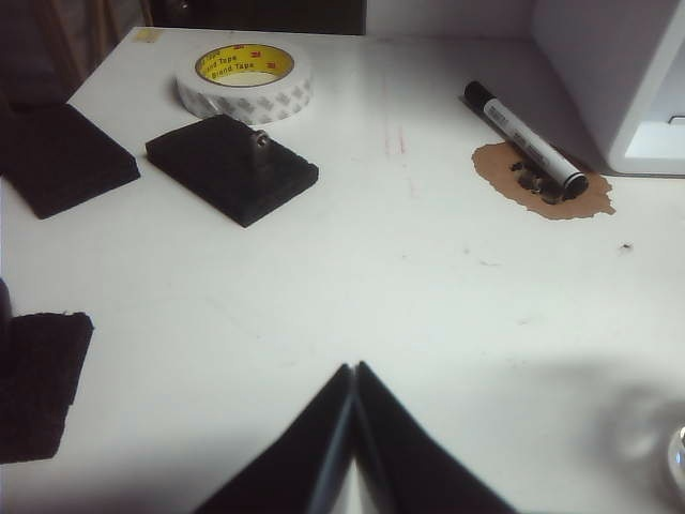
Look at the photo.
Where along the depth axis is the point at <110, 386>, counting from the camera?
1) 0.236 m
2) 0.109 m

1)

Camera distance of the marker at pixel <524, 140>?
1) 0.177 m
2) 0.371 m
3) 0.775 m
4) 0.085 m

2)

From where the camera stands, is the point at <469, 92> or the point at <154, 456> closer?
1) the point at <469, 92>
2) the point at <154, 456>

2)

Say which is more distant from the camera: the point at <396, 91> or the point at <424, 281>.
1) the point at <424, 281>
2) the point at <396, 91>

2)

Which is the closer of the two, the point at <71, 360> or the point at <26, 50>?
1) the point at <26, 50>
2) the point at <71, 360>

2)

